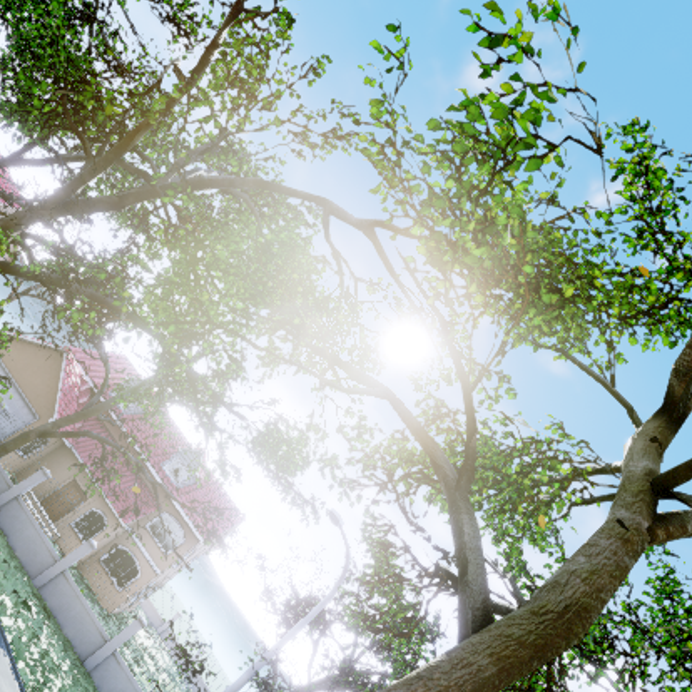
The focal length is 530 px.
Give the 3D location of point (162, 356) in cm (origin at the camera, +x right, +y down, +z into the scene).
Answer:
(-440, 27, 1248)

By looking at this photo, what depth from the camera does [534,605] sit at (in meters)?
4.24

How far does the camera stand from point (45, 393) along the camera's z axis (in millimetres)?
27380

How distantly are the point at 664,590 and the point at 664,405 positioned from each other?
8.09 m

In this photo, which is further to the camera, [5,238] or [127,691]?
[127,691]

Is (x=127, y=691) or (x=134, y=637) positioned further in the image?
(x=134, y=637)

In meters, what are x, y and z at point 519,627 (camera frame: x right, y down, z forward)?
(1.27, 2.11, 4.07)

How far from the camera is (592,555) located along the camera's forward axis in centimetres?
456

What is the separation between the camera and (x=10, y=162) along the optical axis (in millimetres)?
24313

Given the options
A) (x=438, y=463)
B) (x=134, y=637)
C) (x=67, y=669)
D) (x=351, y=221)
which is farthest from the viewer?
(x=134, y=637)

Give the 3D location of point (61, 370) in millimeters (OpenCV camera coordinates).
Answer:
(-15534, 1332, 28070)

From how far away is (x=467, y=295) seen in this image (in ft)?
21.1

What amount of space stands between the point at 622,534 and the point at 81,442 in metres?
31.9

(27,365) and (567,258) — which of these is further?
(27,365)

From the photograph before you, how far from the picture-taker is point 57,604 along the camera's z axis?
20132mm

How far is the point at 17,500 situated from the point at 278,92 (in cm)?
2095

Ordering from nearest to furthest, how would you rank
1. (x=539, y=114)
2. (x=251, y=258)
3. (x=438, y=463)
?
(x=539, y=114) < (x=438, y=463) < (x=251, y=258)

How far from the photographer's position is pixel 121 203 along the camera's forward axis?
11.8m

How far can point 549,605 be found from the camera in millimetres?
4200

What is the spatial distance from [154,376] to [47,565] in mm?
8539

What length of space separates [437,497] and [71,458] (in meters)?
28.2

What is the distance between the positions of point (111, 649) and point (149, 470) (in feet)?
45.1

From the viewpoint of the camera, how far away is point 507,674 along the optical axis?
389 cm
